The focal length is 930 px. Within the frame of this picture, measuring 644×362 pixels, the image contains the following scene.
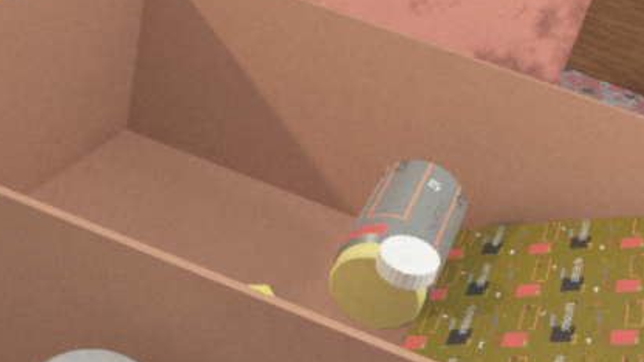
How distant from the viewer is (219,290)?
38.7 centimetres

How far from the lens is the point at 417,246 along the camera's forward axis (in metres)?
0.58

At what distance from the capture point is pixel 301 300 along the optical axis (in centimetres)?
67.9

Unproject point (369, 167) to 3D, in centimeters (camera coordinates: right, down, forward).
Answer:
(4.0, -1.1, 78.5)

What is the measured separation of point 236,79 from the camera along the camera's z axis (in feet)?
2.61

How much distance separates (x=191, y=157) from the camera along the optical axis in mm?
833

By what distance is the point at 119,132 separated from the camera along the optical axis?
2.754ft

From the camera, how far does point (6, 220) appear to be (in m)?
0.41

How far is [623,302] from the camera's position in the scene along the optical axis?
0.57 meters

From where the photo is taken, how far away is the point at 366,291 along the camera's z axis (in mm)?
609
